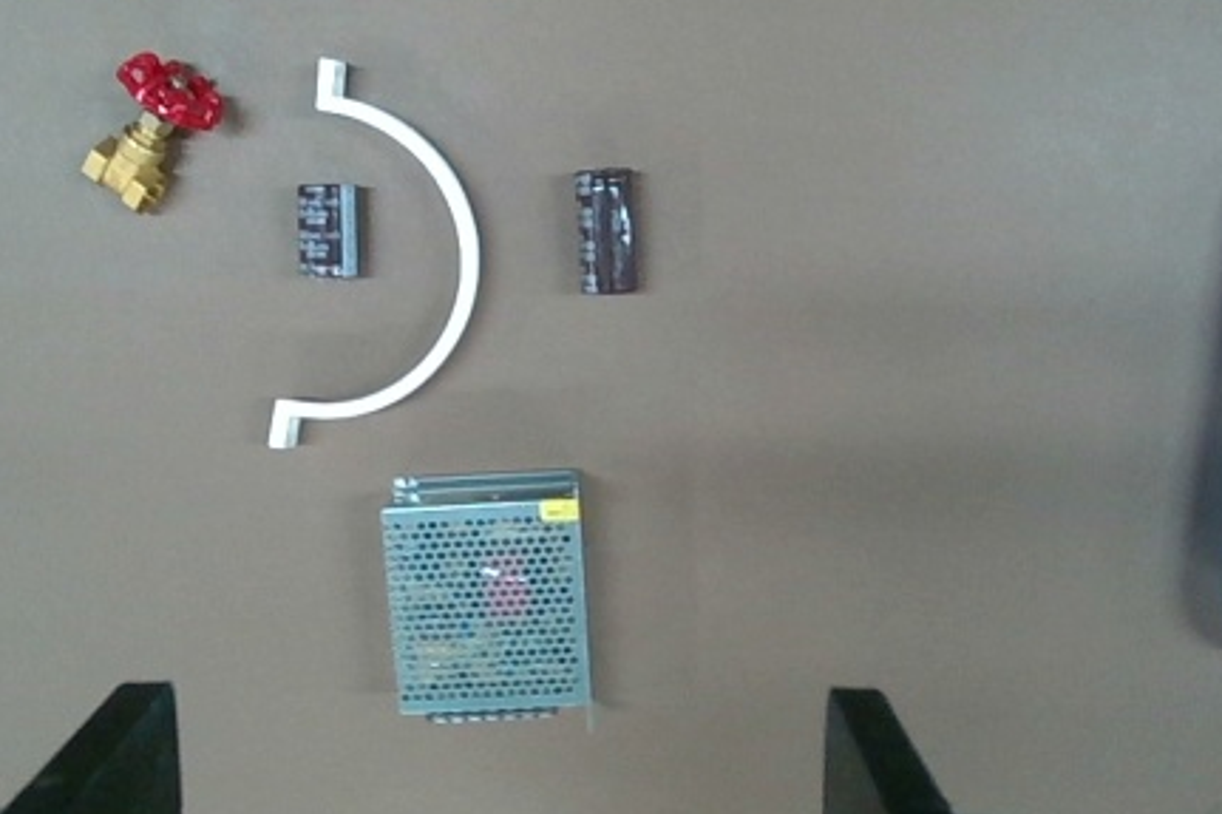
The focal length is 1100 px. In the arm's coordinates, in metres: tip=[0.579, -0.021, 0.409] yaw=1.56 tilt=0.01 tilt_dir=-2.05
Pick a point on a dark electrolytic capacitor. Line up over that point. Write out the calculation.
Dark electrolytic capacitor: pixel (602, 191)
Going straight down, the gripper lands at: (561, 386)
Gap right in the image ≈ 0.023 m
Gap up in the image ≈ 0.100 m
Image right, in the arm's axes = (cos(yaw), sin(yaw)) = (cos(1.56), sin(1.56)) = (0.011, 1.000)
Image up, in the arm's axes = (-sin(yaw), cos(yaw)) = (-1.000, 0.011)
Move = gap right × image right + gap up × image up = 0.023 × (0.011, 1.000) + 0.100 × (-1.000, 0.011) = (-0.100, 0.024) m
Target = tip + move = (0.579, -0.021) + (-0.100, 0.024) = (0.479, 0.003) m
Length of the move = √((-0.100)² + 0.024²) = 0.103 m
Already lined up (within 0.02 m)? 0.103 ≥ 0.02, so no
